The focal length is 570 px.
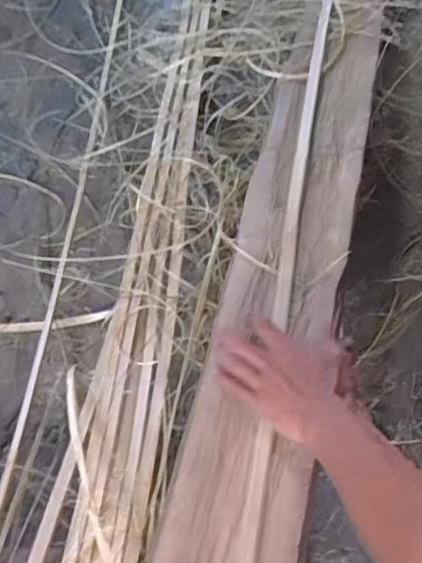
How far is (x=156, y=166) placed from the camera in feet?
2.305

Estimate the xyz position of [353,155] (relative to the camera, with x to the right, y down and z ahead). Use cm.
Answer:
(16.5, -14.4, 65.9)

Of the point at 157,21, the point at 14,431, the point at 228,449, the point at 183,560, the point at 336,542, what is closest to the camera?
the point at 183,560

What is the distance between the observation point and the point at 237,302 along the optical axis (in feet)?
1.856

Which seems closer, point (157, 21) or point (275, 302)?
point (275, 302)

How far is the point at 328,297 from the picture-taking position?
0.560 metres

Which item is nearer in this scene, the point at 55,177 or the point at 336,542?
the point at 336,542

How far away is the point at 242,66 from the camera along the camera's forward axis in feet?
2.532

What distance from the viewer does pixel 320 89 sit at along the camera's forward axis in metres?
0.701

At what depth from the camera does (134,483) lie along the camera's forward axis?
512 millimetres

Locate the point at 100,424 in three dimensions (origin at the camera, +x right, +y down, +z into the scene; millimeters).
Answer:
(-102, 134, 536)

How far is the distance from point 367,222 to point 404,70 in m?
0.204

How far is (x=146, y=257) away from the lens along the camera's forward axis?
640 millimetres

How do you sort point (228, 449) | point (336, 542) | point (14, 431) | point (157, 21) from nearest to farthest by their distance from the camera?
1. point (228, 449)
2. point (336, 542)
3. point (14, 431)
4. point (157, 21)

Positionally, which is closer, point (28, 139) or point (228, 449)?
point (228, 449)

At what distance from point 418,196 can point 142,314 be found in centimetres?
38.7

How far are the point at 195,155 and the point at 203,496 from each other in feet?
1.359

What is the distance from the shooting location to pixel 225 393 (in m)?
0.499

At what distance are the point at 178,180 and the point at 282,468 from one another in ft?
1.262

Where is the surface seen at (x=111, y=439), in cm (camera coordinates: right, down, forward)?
(-9.2, 14.7, 52.9)

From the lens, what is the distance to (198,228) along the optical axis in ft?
2.255

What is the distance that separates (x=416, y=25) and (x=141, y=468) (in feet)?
2.285

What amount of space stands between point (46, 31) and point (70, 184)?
0.940ft
